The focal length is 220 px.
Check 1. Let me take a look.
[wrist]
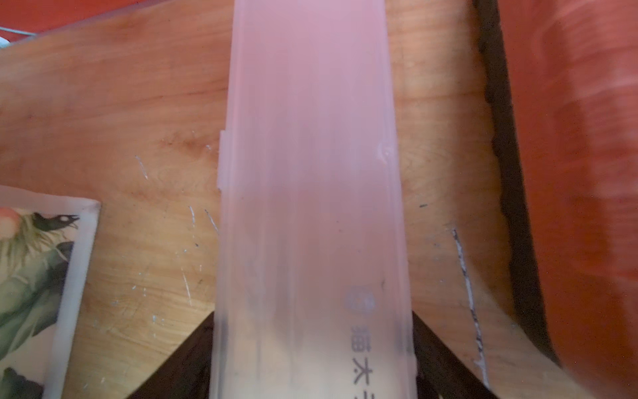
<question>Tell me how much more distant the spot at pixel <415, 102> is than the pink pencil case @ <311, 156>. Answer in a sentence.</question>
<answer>Along the optical axis, the spot at pixel <415, 102> is offset behind the pink pencil case @ <311, 156> by 2.4 cm.</answer>
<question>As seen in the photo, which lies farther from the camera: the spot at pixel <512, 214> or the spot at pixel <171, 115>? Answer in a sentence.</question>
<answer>Of the spot at pixel <512, 214> and the spot at pixel <171, 115>, the more remote from the camera is the spot at pixel <171, 115>.</answer>
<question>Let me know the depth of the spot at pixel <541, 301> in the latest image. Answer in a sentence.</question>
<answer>Measured from the camera, the spot at pixel <541, 301> in the latest image is 7.1 cm away.</answer>
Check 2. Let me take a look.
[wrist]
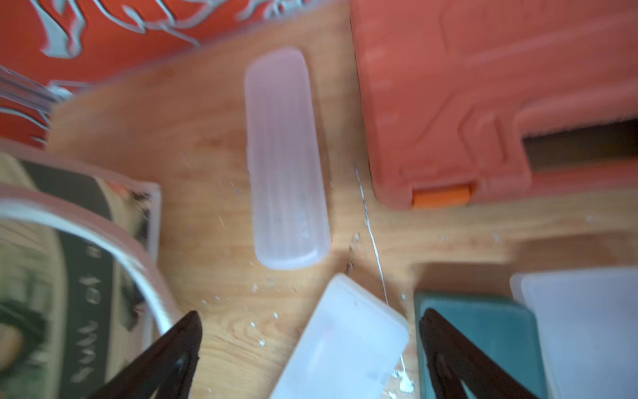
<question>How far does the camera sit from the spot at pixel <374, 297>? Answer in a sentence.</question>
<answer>Looking through the camera, the spot at pixel <374, 297> is about 19.2 cm away.</answer>
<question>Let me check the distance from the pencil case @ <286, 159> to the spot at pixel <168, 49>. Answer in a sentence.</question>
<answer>As the crow flies, the pencil case @ <286, 159> to the spot at pixel <168, 49> is 29.9 cm.</answer>
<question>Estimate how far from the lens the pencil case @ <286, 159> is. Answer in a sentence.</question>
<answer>The scene depth at the pencil case @ <286, 159> is 24.2 cm.</answer>
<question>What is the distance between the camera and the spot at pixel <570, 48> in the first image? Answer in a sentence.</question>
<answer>The camera is separated from the spot at pixel <570, 48> in the first image by 6.3 cm.</answer>
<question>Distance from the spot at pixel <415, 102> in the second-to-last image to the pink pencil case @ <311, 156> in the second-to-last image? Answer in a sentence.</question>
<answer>In the real scene, the pink pencil case @ <311, 156> in the second-to-last image and the spot at pixel <415, 102> in the second-to-last image are separated by 7.1 cm, point to point.</answer>
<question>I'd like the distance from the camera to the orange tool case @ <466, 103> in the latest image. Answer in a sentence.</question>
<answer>The orange tool case @ <466, 103> in the latest image has a depth from the camera of 14.6 cm.</answer>
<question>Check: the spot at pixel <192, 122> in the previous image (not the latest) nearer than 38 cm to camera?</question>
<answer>Yes</answer>
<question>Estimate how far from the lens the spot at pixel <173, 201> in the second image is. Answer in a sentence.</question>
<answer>From the lens, the spot at pixel <173, 201> in the second image is about 28.6 cm away.</answer>
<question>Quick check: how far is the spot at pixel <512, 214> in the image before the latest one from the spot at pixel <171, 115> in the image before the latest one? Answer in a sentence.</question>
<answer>Measured in 3D, the distance from the spot at pixel <512, 214> in the image before the latest one to the spot at pixel <171, 115> in the image before the latest one is 22.4 cm.</answer>
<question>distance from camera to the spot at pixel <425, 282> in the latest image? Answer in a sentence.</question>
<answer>Looking through the camera, the spot at pixel <425, 282> in the latest image is about 18.3 cm away.</answer>
